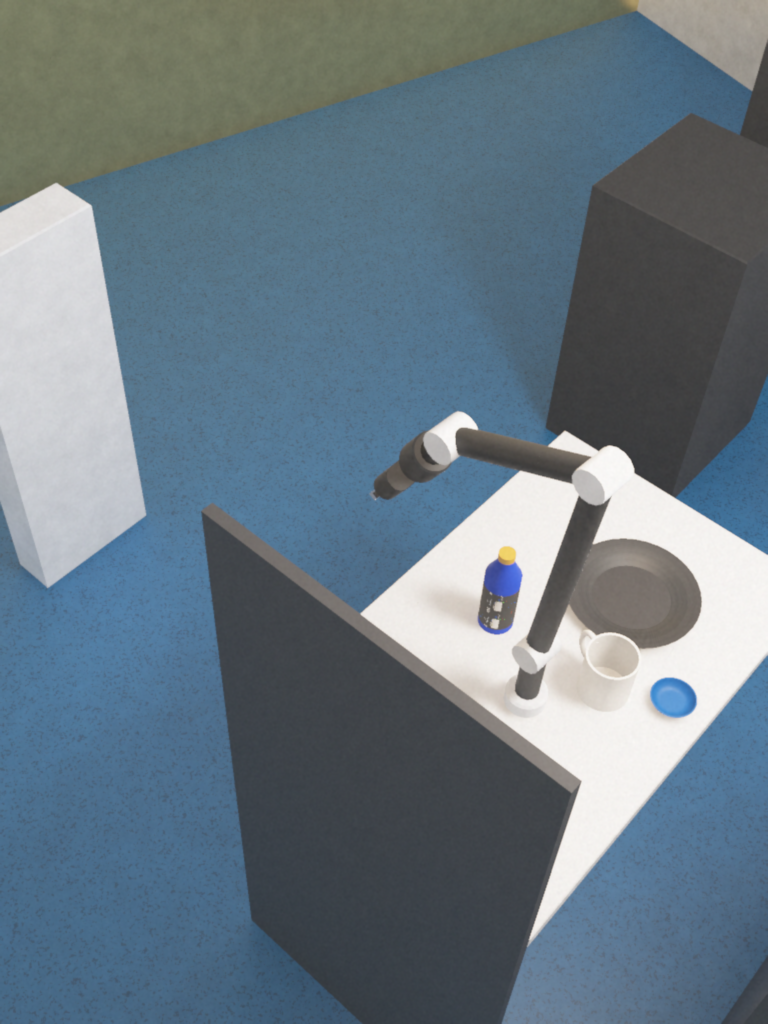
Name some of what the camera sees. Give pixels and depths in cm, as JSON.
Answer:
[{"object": "bottle", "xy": [500, 593], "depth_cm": 205.5}, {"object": "plate", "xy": [637, 593], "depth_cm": 221.1}]

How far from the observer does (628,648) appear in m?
2.039

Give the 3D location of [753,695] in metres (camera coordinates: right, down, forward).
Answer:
(0.917, 0.455, 3.054)

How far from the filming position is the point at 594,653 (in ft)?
6.784

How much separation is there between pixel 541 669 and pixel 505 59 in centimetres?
363.6

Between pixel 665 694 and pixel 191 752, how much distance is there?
1.267 m

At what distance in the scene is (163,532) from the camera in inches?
130.75

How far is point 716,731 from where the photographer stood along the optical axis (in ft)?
9.791

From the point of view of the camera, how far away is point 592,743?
2.016 meters

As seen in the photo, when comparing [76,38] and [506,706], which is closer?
[506,706]

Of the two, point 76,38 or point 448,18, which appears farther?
point 448,18

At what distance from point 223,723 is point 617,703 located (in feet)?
3.970

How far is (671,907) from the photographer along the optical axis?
269.6 centimetres

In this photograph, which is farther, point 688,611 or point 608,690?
point 688,611

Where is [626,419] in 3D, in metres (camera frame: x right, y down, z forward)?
(0.662, -0.253, 3.361)

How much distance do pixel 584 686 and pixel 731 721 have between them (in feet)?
3.662

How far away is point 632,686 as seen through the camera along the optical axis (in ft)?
6.671

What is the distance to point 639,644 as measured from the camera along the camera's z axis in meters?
2.124
